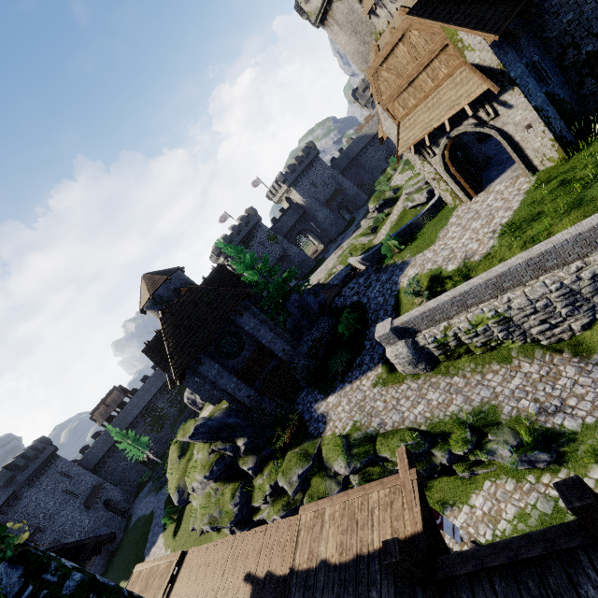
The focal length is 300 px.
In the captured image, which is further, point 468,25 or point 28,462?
point 28,462

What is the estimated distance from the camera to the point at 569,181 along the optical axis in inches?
472

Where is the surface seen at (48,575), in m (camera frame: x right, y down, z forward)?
(-4.14, 4.56, 4.93)

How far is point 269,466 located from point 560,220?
59.5 ft

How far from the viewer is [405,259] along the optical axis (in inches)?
744

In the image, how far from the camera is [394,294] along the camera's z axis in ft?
58.5

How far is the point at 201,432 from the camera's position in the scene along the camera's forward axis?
62.1ft

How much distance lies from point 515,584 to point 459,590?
926 mm

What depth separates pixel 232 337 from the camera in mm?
20281

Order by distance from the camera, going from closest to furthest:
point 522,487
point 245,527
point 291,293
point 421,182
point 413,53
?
point 522,487 → point 413,53 → point 245,527 → point 291,293 → point 421,182

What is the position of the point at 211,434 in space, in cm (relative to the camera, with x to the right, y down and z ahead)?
(-561, 867, 1920)

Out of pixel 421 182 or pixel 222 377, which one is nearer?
pixel 222 377

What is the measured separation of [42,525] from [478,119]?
59.6 meters

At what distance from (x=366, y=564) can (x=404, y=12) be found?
19.4 m

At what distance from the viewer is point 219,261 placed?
62781 mm

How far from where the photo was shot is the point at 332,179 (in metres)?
64.7

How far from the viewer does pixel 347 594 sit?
628 cm

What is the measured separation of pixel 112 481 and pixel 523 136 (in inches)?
2743

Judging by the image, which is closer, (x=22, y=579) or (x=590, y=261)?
(x=22, y=579)

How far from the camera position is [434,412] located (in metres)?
13.3

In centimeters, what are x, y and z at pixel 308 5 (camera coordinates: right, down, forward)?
(124, -3701, 3766)

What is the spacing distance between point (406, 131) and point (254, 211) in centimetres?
4484

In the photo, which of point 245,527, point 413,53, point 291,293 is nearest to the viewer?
point 413,53
